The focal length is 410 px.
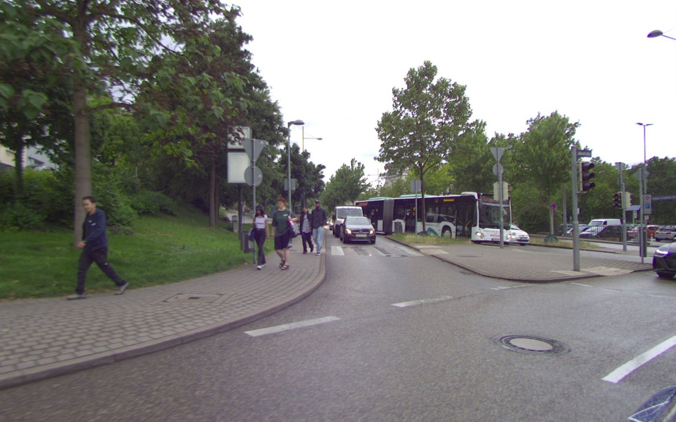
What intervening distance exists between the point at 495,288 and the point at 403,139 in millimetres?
16577

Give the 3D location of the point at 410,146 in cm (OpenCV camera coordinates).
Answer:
(383, -331, 2244)

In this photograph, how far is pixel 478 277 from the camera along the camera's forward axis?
412 inches

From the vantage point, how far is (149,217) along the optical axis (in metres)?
21.5

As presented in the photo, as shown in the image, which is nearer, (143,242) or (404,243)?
(143,242)

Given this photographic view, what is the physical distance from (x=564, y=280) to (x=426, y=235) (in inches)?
504

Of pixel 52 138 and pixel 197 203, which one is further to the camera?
pixel 197 203

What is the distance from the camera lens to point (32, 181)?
14.9m

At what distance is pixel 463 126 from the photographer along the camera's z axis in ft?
73.7

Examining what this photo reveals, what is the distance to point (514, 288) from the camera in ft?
29.2

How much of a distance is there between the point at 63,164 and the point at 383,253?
11.4 metres

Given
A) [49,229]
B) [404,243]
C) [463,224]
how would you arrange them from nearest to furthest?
[49,229] < [404,243] < [463,224]

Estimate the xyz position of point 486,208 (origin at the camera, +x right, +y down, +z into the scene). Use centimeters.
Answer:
(879, -15, 2526)

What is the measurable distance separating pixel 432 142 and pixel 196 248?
15.7 metres

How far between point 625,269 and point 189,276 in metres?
12.5

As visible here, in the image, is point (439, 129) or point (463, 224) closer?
point (439, 129)

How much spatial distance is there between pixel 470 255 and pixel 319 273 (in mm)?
7714

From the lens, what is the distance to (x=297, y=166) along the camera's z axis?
40156 millimetres

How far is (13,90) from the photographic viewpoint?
6.40 metres

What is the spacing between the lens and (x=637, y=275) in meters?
11.9

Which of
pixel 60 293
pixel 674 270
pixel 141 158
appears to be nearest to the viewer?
pixel 60 293

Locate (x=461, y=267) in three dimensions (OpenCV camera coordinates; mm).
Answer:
(3542, 1567, 12145)

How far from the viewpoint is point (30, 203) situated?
47.1 ft
